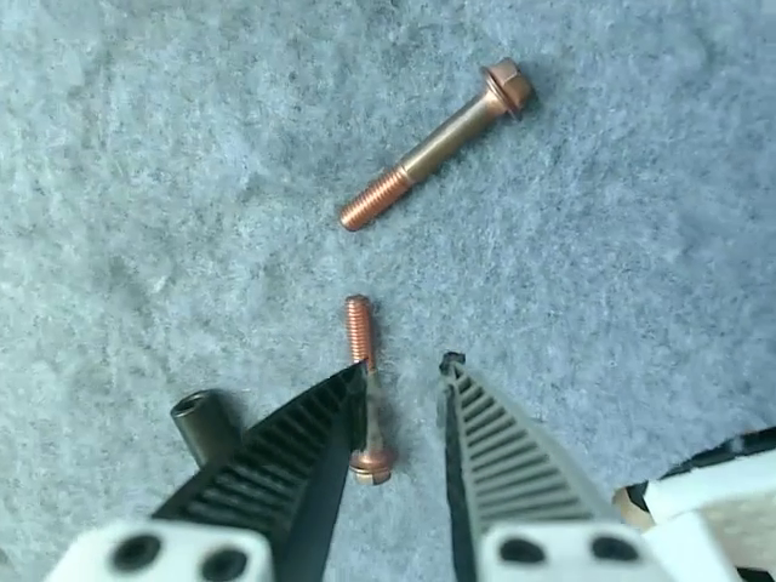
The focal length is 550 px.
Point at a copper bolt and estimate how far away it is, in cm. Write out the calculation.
Position in the image: (507, 91)
Edge pixels: (367, 222), (519, 70)
Apparent size = √((519 − 367)² + (222 − 70)²) = 215 px
Real size ≈ 6.7 cm
Depth = focal length × real size / apparent size = 550 × 6.7 / 215 = 17.1 cm
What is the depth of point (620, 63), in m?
0.166
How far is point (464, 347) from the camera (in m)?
0.203
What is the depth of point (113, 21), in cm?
18.6
